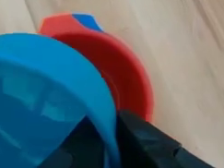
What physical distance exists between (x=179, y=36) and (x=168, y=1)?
0.088ft

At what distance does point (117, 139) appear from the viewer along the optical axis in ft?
0.327

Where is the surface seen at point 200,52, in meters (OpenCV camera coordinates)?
(0.062, -0.023, 0.216)

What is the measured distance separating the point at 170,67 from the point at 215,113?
43mm

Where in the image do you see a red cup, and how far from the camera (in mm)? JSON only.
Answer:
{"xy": [113, 66], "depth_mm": 164}

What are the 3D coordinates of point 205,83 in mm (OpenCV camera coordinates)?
(65, -1, 214)

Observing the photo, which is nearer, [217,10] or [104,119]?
[104,119]

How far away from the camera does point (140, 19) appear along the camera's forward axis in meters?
0.216

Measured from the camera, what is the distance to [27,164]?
11.8 centimetres

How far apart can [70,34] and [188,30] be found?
0.100 meters

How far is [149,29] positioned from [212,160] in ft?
0.326

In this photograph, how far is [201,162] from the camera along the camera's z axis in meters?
0.071

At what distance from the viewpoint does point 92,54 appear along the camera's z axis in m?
0.162

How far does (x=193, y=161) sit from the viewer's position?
0.071 m

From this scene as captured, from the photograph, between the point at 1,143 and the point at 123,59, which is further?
the point at 123,59

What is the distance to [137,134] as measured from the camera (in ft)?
0.281

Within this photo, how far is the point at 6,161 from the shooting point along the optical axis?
0.115 metres
